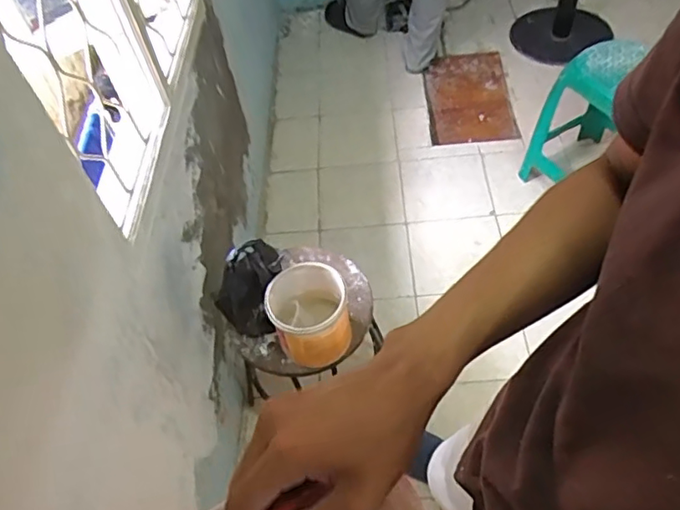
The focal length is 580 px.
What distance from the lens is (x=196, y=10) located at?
1560mm

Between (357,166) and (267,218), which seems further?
(357,166)

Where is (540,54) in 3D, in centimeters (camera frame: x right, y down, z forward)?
(88.6, -88.4, 255.5)

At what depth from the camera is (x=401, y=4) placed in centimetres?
271.3

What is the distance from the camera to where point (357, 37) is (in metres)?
2.739

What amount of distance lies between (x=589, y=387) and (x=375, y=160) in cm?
195.1

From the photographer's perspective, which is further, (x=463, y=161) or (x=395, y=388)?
(x=463, y=161)

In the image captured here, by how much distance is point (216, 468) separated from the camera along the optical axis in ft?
4.182

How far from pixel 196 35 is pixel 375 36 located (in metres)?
1.445

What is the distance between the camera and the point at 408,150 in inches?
88.93

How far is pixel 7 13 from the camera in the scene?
4.538 ft

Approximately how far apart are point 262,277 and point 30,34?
87.4 cm

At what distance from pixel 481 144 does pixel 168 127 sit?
1.311m

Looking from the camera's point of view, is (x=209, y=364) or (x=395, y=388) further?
(x=209, y=364)

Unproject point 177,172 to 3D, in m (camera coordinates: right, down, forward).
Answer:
(-0.367, -0.186, 1.314)

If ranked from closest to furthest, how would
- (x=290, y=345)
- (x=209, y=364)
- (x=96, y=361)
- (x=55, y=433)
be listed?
1. (x=55, y=433)
2. (x=96, y=361)
3. (x=290, y=345)
4. (x=209, y=364)

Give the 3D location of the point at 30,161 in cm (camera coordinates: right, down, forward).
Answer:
(-39.1, -11.8, 73.5)

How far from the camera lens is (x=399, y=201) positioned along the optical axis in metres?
2.069

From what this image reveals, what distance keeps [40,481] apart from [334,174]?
1606 mm

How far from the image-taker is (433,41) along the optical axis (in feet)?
7.859

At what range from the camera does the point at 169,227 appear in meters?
1.223

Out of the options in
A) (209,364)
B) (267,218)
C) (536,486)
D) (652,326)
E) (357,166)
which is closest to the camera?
(652,326)

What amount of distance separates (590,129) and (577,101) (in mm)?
111
